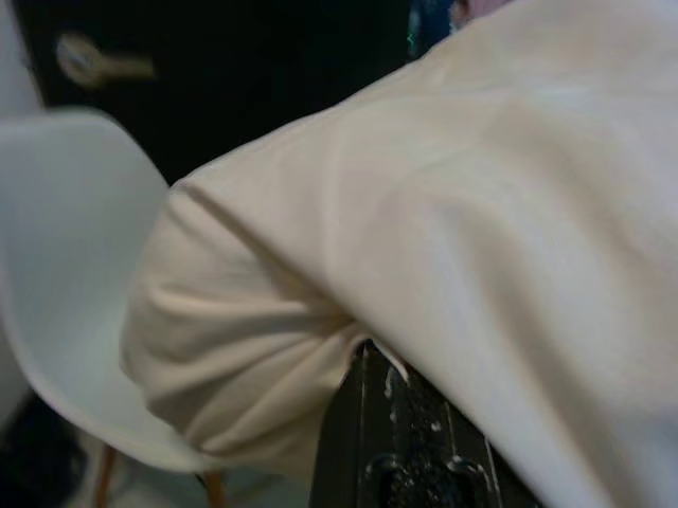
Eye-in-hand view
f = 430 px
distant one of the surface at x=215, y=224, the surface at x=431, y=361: surface at x=215, y=224
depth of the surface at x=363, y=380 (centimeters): 7.7
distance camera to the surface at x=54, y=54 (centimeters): 66.8
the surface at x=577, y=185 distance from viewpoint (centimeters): 8.9
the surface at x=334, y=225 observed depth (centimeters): 10.9
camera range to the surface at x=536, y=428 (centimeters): 6.8
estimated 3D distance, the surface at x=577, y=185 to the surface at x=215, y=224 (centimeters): 9.7
